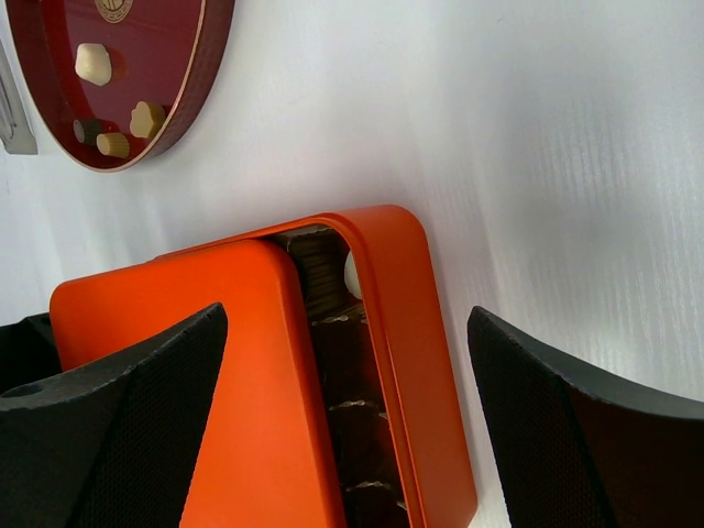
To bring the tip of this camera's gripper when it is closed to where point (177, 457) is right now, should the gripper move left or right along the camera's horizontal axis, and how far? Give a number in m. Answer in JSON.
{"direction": "left", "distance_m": 0.041}

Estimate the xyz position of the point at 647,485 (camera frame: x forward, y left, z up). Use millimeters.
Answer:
(61, -42, -32)

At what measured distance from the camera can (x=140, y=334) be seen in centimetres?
23.9

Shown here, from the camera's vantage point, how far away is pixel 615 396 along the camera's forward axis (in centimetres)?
7.3

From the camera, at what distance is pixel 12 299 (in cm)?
62.0

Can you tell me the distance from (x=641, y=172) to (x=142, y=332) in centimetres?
25.0

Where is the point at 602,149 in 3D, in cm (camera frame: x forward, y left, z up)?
(16.8, -9.8, 4.5)

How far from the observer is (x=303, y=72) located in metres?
0.245

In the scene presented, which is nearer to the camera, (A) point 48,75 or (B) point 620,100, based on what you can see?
(B) point 620,100

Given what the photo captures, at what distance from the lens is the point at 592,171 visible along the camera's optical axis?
17.1 centimetres

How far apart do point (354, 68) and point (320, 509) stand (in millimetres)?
219

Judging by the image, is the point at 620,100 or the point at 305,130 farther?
the point at 305,130

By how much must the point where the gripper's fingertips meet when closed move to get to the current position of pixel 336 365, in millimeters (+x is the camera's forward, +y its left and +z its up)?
(56, 6, -31)

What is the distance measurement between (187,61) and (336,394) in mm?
246

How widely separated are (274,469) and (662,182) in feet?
0.684

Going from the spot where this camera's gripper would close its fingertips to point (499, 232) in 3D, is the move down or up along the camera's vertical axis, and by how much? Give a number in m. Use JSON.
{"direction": "up", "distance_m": 0.032}

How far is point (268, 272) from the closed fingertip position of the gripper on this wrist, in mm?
61

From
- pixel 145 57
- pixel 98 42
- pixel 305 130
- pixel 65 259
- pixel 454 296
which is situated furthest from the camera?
pixel 65 259

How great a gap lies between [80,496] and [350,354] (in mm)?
143

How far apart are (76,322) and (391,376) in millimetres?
204

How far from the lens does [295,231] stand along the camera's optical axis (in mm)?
203

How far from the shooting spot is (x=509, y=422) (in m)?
0.109

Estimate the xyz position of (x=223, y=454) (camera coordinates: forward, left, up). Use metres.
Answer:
(0.225, 0.068, -0.101)

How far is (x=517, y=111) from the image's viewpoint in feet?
0.602

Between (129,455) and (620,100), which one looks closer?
(129,455)

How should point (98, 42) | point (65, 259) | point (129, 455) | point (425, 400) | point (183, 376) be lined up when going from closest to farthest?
1. point (129, 455)
2. point (183, 376)
3. point (425, 400)
4. point (98, 42)
5. point (65, 259)

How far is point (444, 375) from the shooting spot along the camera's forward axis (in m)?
0.212
